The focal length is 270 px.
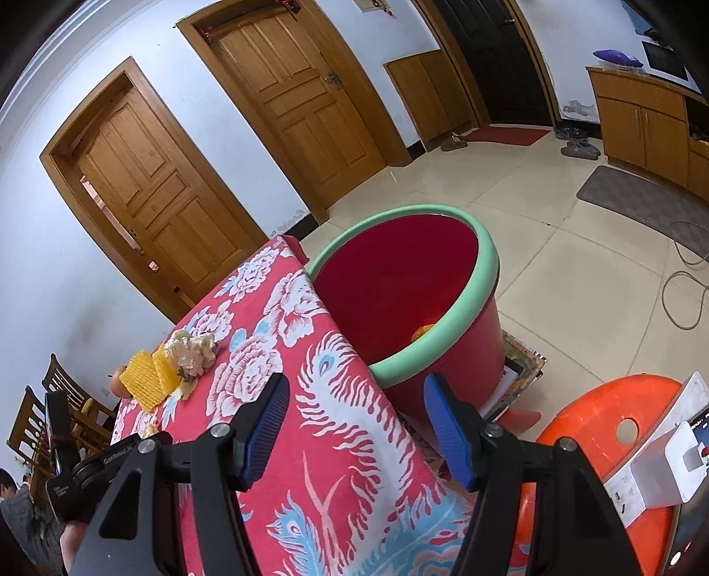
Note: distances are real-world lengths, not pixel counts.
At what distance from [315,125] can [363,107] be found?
437 millimetres

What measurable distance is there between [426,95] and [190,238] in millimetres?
2292

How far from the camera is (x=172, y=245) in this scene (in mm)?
1764

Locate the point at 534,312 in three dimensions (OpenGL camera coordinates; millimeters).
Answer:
(545, -12, -702)

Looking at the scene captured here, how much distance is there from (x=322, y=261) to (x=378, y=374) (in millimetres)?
217

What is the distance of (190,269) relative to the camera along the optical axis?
6.309 ft

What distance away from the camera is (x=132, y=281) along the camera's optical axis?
145.4cm

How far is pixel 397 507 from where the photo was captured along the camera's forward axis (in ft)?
0.375

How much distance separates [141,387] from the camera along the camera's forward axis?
0.303 m

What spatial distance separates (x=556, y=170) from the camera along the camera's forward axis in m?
1.073

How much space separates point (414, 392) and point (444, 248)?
0.629ft

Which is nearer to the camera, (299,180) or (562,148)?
(562,148)

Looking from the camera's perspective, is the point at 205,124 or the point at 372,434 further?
the point at 205,124

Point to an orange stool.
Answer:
[590, 413]

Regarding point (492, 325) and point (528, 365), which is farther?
point (528, 365)

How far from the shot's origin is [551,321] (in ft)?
2.131

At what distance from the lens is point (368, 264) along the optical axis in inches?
15.72

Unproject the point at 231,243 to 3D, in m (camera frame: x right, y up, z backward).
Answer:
(-0.977, 0.503, -1.933)
